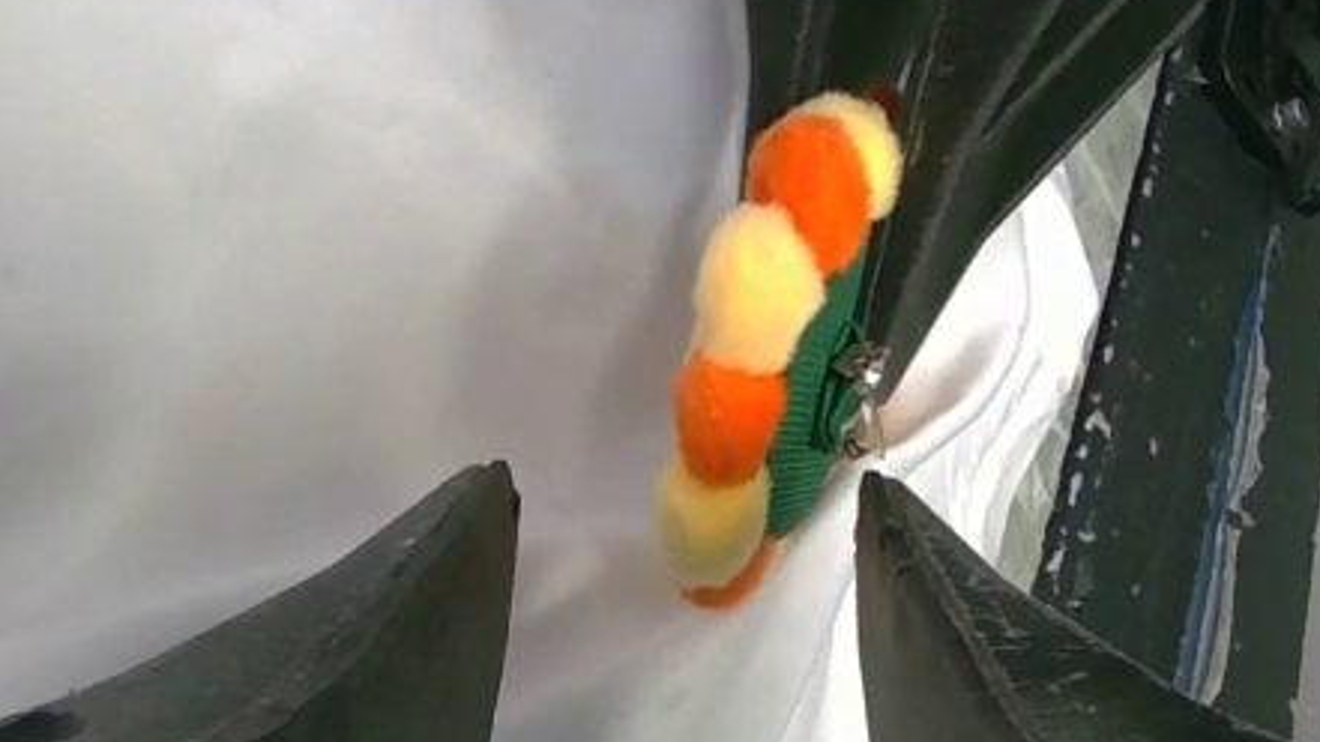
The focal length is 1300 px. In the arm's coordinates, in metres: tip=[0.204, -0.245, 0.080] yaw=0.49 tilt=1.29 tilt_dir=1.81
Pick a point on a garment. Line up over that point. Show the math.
Garment: at (109, 55)
Where the gripper would land: (682, 500)
Offset right in the image: about -0.055 m
Offset up in the image: about 0.067 m
Image right, in the arm's axes = (cos(yaw), sin(yaw)) = (cos(0.49), sin(0.49)) = (0.882, 0.471)
Image up, in the arm's axes = (-sin(yaw), cos(yaw)) = (-0.471, 0.882)
Move = offset right * image right + offset up * image up = -0.055 * (0.882, 0.471) + 0.067 * (-0.471, 0.882) = (-0.080, 0.033) m
Goal = tip + move = (0.204, -0.245) + (-0.080, 0.033) = (0.124, -0.212) m
Length of the move = sqrt((-0.080)^2 + 0.033^2) = 0.087 m
Lined up already (within 0.02 m)? 0.087 >= 0.02, so no
